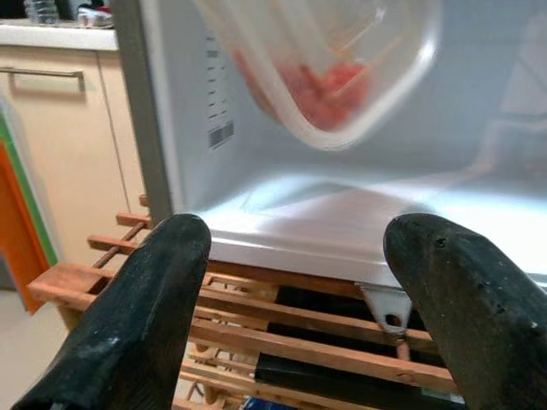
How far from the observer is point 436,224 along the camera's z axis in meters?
0.082

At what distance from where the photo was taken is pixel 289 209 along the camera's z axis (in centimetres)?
30.5

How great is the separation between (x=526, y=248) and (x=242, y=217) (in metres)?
0.219

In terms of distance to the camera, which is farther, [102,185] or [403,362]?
[102,185]

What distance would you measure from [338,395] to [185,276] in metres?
0.357

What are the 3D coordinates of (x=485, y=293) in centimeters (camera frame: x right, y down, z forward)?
(3.9, 1.7, 6.3)

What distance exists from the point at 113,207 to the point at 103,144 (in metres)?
0.170

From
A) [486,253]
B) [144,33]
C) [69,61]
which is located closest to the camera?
[486,253]

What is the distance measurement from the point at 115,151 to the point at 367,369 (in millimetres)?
731

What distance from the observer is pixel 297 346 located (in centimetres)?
23.9

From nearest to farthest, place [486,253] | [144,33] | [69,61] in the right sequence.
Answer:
1. [486,253]
2. [144,33]
3. [69,61]

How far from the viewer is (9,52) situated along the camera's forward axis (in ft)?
2.378

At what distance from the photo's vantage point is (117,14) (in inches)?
8.84

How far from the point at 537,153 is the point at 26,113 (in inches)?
38.09

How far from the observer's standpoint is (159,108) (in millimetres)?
254

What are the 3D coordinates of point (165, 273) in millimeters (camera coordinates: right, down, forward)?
(-22, 14, 68)

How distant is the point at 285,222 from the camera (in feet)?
0.943

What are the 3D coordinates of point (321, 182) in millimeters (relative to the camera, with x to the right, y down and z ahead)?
(49, -20, 353)

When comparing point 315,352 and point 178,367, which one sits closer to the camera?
point 178,367

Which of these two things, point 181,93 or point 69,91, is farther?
point 69,91

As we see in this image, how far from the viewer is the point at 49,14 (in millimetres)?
788

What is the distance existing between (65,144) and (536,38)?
88.6 centimetres

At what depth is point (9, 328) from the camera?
3.164 ft
